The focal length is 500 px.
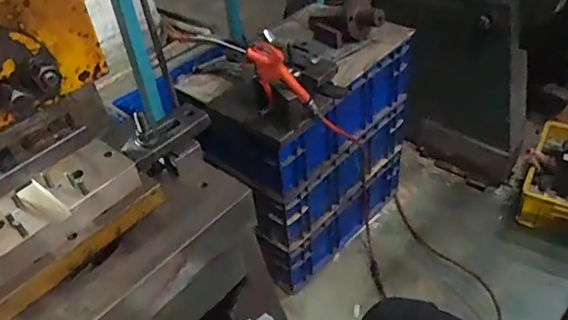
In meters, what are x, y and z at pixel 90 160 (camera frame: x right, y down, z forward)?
(-0.211, 0.000, 0.550)

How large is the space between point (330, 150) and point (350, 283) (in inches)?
15.44

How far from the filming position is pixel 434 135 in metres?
1.500

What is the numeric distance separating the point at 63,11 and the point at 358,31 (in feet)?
2.660

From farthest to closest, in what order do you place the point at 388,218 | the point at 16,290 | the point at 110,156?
the point at 388,218
the point at 110,156
the point at 16,290

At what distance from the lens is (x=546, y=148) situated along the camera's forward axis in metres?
1.374

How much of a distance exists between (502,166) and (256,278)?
99.5 cm

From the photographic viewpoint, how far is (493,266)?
4.105 feet

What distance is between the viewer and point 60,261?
50.7 centimetres

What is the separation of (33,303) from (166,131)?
231 mm

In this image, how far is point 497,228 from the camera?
4.370 ft

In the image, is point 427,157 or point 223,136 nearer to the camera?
point 223,136

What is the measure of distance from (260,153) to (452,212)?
26.41 inches

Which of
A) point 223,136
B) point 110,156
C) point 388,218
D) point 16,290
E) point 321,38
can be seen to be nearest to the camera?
point 16,290

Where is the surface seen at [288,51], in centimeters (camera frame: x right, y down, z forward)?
(0.9, -21.1, 98.5)

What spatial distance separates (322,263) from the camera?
129.6cm

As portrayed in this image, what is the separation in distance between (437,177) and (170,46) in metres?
1.191

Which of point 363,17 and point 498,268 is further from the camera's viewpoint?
point 498,268

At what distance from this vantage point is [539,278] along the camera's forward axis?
1.202 metres

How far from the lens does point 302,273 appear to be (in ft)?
4.091

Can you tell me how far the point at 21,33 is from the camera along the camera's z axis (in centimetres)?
36.1

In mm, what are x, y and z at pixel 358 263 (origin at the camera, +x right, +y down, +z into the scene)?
(198, 274, 1339)
